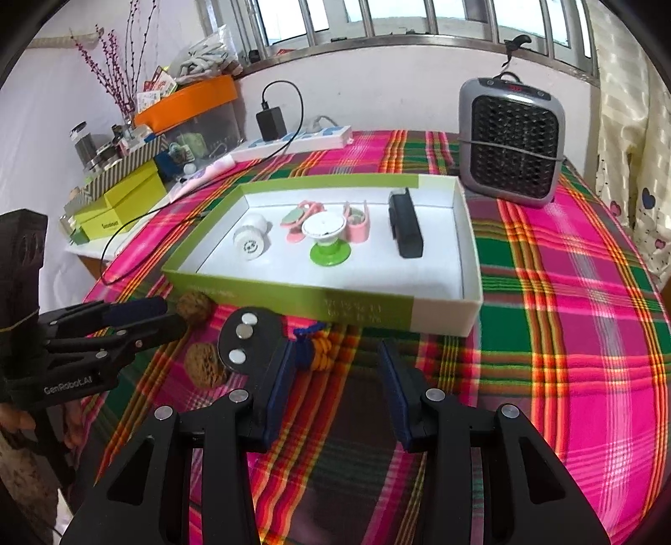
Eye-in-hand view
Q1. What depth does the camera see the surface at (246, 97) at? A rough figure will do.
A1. Roughly 54cm from the viewpoint.

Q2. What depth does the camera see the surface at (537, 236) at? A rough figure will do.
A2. Roughly 18cm from the viewpoint.

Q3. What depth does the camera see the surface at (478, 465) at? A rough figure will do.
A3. Roughly 9cm from the viewpoint.

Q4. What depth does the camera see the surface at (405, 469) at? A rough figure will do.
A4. Roughly 10cm from the viewpoint.

